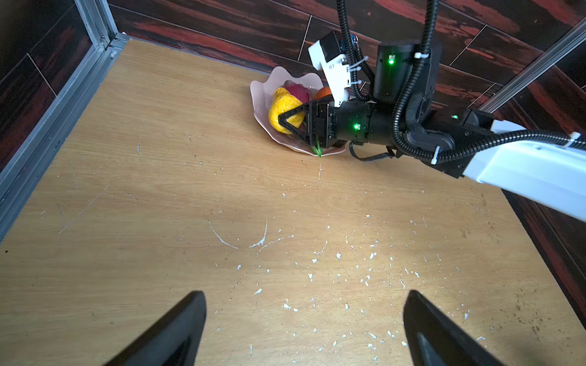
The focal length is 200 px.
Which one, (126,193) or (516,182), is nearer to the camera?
(516,182)

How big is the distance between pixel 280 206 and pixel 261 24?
1.380 feet

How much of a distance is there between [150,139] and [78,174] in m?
0.110

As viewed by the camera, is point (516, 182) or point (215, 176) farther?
point (215, 176)

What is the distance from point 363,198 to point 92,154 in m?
0.506

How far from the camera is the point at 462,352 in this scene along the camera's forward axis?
0.061m

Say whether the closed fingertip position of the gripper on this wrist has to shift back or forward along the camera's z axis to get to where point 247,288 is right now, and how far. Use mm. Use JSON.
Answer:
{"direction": "forward", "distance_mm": 214}

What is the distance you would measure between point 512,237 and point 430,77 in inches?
24.51

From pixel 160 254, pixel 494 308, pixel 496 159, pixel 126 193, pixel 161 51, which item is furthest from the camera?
pixel 161 51

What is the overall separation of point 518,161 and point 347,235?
26.2 centimetres

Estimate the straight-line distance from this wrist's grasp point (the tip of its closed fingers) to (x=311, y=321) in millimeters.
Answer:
267

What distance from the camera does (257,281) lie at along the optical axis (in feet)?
1.045

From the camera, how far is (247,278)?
0.316 meters

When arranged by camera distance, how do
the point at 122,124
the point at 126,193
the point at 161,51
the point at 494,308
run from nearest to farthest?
the point at 126,193 → the point at 122,124 → the point at 494,308 → the point at 161,51

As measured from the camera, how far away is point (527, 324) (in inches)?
17.35

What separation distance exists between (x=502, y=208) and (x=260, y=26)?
0.843 m

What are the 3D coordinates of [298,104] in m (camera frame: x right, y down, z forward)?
(0.001, -0.127, 0.349)

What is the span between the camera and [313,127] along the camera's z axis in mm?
318

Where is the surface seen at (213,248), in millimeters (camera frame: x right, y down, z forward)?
(-132, 95, 321)

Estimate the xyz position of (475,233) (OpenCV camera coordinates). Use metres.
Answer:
(0.459, 0.119, 0.529)

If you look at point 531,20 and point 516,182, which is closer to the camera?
point 516,182

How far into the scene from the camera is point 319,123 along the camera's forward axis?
308 millimetres

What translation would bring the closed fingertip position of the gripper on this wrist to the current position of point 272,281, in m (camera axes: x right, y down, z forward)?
(-0.040, 0.095, 0.230)

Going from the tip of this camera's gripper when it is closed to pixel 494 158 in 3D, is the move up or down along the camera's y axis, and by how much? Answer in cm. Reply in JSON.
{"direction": "up", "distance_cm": 7.7}

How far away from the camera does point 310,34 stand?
0.522 metres

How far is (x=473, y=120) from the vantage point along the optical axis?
0.814ft

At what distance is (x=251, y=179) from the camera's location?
15.74 inches
